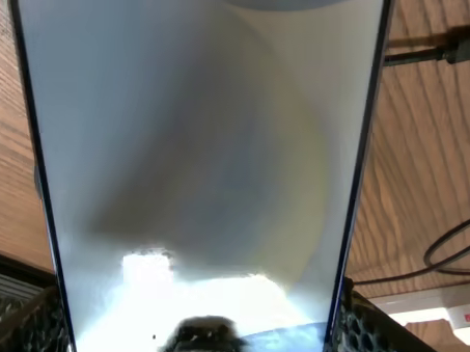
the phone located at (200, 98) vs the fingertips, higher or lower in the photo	Higher.
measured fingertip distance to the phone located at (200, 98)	0.059 m.
